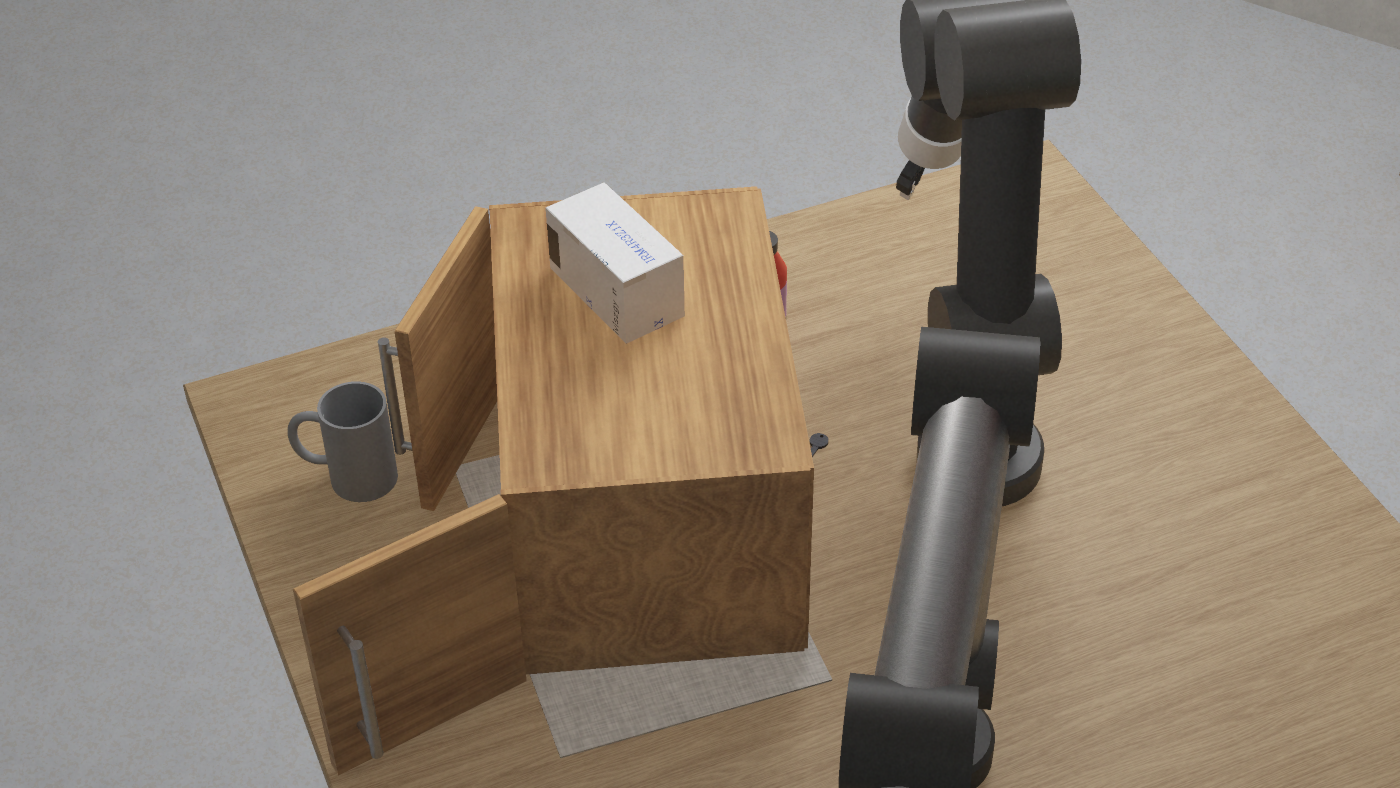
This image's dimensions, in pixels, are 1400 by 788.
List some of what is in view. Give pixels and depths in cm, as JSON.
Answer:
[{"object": "mug", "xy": [352, 441], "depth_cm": 206.4}, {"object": "key", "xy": [818, 442], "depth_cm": 217.1}]

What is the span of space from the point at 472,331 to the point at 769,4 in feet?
7.457

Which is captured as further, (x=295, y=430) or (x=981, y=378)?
(x=295, y=430)

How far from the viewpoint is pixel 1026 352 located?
1464 mm

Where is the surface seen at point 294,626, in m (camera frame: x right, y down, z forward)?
(-0.384, 0.220, 2.007)

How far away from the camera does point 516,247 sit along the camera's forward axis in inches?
79.87

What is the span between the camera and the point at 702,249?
2.023m

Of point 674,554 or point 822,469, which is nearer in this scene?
point 674,554

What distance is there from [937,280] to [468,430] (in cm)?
56.4

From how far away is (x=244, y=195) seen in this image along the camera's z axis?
12.492ft

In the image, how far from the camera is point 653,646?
6.394ft

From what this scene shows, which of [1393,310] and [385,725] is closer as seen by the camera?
[385,725]

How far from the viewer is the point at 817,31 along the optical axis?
4159 millimetres

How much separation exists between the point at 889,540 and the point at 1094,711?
273 millimetres

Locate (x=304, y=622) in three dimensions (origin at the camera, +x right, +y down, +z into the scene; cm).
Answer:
(-32.3, 18.7, 173.3)

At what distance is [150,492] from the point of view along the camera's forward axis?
3276mm

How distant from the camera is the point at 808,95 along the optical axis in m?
4.005

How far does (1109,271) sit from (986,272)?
0.463 m
